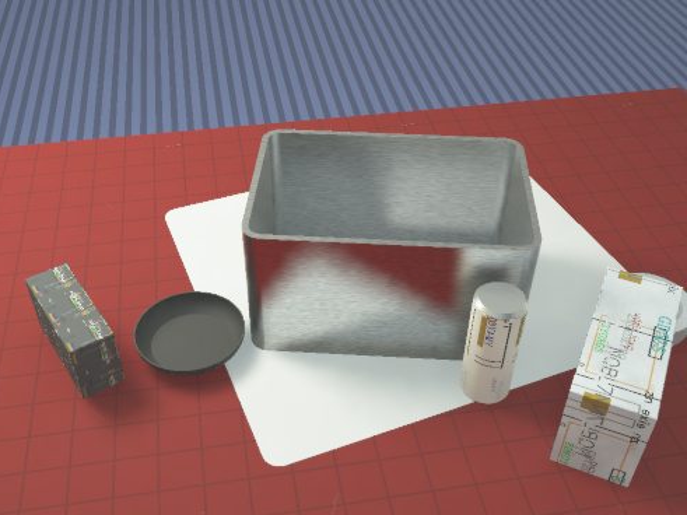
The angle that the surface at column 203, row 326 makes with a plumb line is 90 deg.
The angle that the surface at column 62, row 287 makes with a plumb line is 90 deg.
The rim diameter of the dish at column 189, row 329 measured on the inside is 12.0 cm.
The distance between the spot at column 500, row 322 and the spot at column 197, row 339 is 34.8 cm.
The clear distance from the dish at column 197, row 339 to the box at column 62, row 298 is 2.2 cm.
